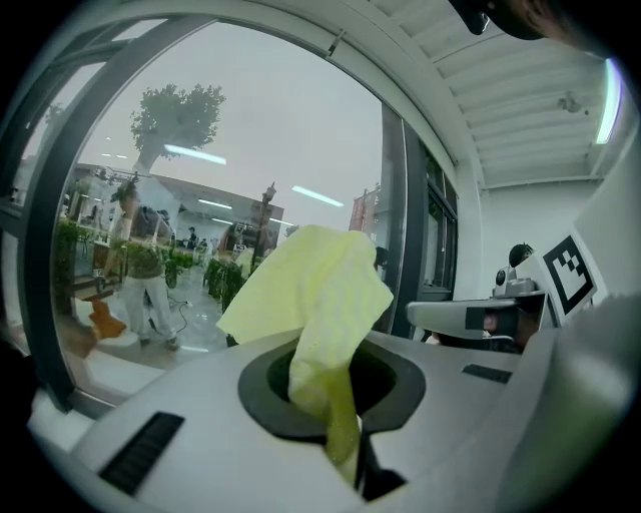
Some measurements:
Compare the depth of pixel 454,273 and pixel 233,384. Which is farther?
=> pixel 454,273
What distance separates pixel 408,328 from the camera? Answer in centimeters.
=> 71.5 centimetres
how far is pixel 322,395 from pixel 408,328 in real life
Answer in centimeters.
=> 84.5 centimetres
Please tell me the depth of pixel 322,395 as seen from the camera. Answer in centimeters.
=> 8.1 centimetres
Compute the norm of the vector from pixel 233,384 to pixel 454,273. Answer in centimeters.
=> 184.7 centimetres
